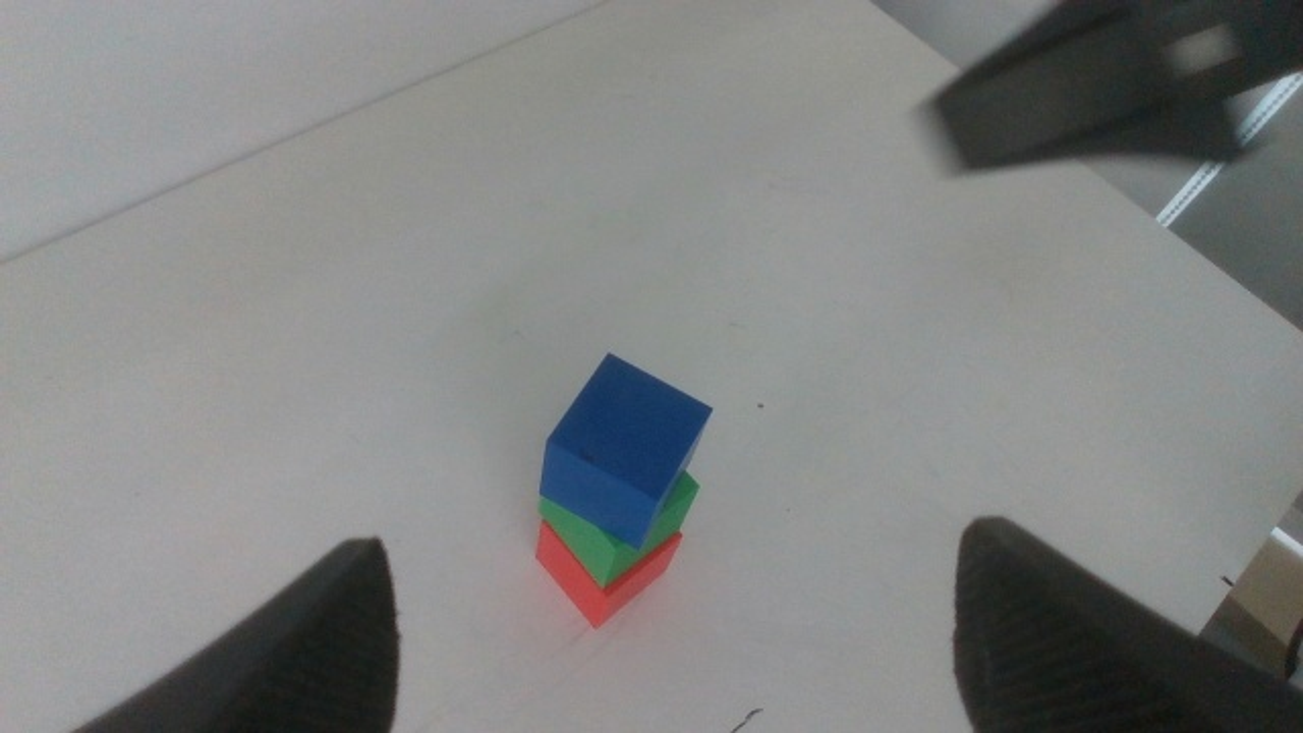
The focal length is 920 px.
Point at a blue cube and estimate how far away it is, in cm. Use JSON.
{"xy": [626, 434], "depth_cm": 36.9}
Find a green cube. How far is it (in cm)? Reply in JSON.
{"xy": [603, 552], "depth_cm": 40.1}
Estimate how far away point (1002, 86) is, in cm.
21.4
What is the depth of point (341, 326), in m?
0.58
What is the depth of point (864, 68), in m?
0.80
